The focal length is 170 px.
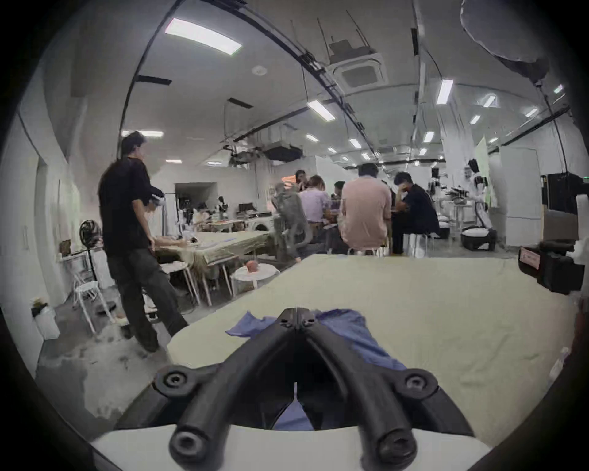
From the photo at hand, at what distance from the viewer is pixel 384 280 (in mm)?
787

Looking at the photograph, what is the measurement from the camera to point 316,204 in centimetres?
188.4

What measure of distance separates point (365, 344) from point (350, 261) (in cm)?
76.6

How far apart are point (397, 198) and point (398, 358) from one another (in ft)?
6.23

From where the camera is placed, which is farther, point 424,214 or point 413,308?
point 424,214

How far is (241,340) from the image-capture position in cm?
47.0

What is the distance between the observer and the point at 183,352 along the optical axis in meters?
0.39

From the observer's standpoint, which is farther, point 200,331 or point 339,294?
point 339,294

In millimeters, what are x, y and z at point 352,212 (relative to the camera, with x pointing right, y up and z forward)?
(509, 212, 1484)

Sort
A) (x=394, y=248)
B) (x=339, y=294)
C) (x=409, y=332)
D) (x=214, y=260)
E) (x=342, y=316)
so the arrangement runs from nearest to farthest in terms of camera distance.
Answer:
(x=409, y=332) < (x=342, y=316) < (x=339, y=294) < (x=214, y=260) < (x=394, y=248)

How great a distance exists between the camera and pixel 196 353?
0.40 metres

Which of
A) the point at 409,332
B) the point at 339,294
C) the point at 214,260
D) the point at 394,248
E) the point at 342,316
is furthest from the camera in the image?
the point at 394,248

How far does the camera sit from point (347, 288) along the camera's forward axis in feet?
2.51

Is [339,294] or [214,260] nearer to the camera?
[339,294]

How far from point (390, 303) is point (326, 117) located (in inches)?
186.28

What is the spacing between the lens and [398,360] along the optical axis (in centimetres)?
31.6

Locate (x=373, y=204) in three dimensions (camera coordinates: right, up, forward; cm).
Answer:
(67.9, 27.5, 139.0)

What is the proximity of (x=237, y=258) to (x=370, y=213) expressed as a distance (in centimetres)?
137.3

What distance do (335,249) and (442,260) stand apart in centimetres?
112.9

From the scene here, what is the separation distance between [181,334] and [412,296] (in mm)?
905

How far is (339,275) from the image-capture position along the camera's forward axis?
931mm

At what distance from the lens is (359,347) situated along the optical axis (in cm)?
39.7

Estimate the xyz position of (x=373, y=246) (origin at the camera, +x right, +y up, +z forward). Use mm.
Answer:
(711, -94, 1470)
